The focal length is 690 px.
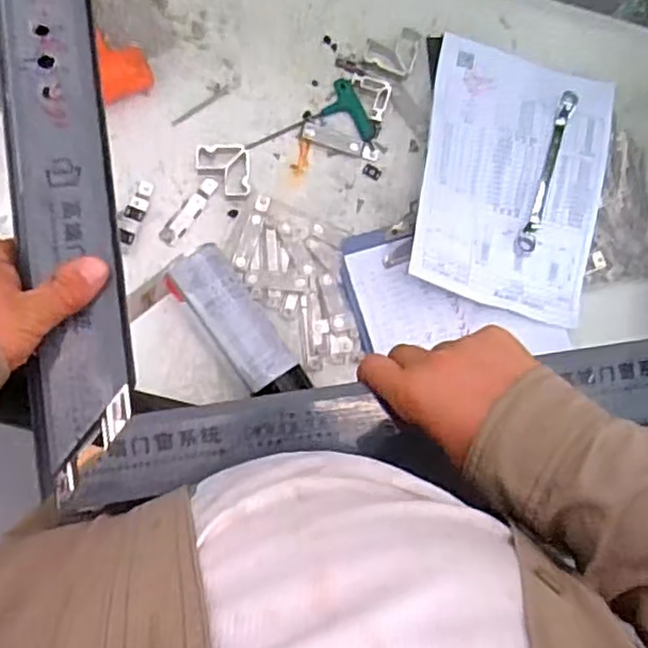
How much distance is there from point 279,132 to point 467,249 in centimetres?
24.3

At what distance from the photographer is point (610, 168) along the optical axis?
30.42 inches

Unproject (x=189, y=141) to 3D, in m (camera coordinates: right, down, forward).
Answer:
(-0.146, -0.198, 0.750)

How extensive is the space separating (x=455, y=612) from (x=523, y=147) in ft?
1.992

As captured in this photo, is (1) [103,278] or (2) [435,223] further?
(2) [435,223]

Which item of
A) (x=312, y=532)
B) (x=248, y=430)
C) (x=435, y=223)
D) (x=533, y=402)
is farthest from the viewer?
(x=435, y=223)

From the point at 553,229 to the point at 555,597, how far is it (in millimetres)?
525

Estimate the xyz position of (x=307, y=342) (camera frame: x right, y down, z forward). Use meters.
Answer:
(-0.018, 0.020, 0.742)

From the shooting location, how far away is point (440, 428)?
41.0cm

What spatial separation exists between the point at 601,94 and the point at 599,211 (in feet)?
0.427

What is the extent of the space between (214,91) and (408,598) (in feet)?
2.074

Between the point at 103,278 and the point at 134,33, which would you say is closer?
the point at 103,278

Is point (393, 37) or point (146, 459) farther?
point (393, 37)

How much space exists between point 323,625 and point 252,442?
0.671 ft

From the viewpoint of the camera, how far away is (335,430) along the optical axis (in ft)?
1.465

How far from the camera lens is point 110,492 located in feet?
1.394

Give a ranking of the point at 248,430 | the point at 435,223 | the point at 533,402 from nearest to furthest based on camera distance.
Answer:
the point at 533,402 → the point at 248,430 → the point at 435,223

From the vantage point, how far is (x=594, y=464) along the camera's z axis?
14.15 inches

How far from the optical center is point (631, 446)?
367 millimetres

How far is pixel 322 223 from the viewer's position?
30.09 inches

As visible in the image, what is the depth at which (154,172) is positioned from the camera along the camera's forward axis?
739 mm

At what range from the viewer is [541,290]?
748 millimetres

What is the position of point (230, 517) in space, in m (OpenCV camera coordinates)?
(-0.041, 0.085, 0.305)
